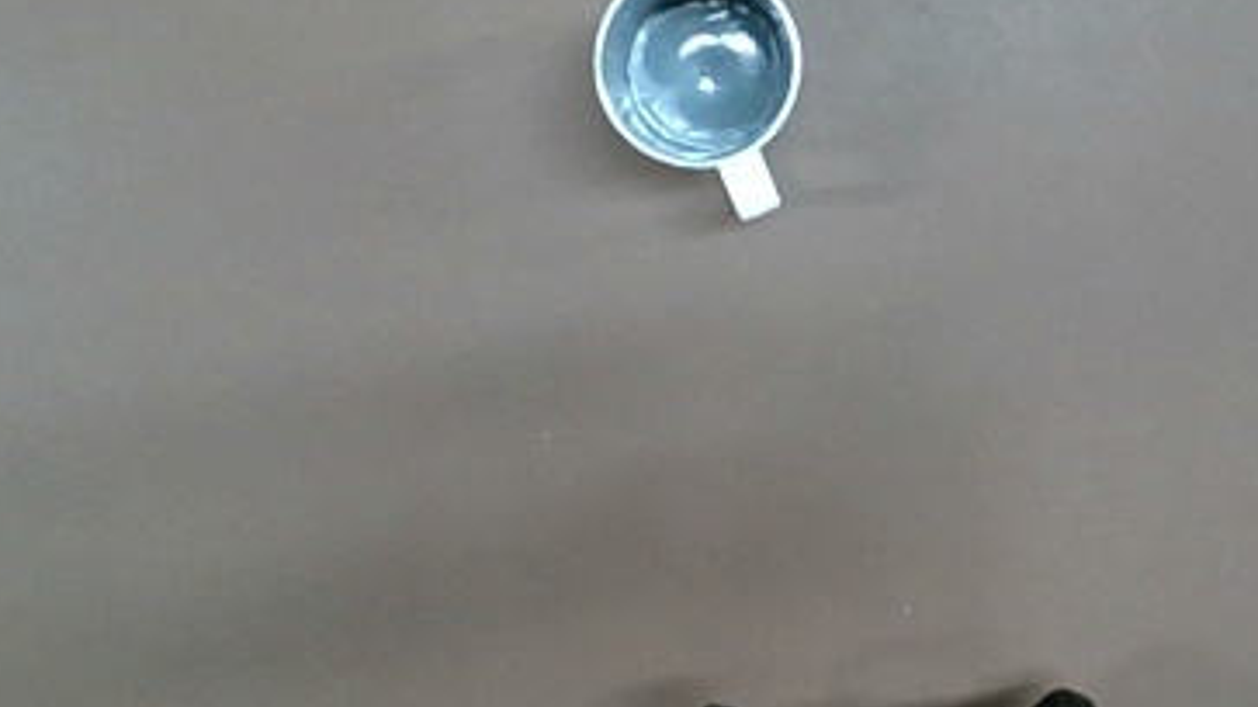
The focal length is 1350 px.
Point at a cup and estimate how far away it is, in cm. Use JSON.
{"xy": [694, 57], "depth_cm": 60.6}
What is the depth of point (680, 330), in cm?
63.5
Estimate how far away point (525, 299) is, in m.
0.633
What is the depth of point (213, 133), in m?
0.622
